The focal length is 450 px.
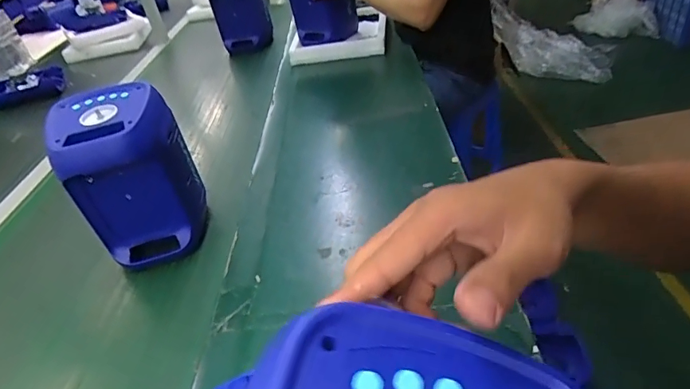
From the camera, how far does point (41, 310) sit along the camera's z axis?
753 mm

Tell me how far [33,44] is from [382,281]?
2.428m

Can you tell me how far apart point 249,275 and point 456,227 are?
19.33 inches

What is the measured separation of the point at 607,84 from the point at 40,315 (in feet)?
9.076

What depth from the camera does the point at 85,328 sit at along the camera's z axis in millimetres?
787

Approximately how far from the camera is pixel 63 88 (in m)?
1.618

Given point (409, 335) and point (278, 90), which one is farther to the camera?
point (278, 90)

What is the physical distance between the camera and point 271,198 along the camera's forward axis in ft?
2.717

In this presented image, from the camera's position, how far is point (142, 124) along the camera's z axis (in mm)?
621

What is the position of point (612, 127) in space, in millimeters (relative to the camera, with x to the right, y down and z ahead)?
(1332, -331, 2222)

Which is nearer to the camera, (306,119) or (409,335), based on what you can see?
(409,335)

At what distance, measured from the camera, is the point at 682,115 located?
2.246 m

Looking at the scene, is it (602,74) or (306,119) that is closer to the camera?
(306,119)

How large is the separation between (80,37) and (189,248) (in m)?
1.720

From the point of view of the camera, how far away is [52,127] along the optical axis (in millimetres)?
643

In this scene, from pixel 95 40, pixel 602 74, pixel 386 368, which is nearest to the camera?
pixel 386 368

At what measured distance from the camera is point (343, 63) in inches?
53.31

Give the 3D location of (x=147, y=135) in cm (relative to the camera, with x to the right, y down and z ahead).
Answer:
(-27.7, -8.2, 62.7)

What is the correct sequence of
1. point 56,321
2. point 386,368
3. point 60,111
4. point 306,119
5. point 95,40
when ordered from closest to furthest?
point 386,368, point 60,111, point 56,321, point 306,119, point 95,40

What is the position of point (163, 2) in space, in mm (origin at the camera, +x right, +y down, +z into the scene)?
(-1034, -1094, 2546)

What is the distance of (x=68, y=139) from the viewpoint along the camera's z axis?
61.8 cm

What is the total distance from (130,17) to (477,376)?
2435mm

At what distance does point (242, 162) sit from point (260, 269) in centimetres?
55.3
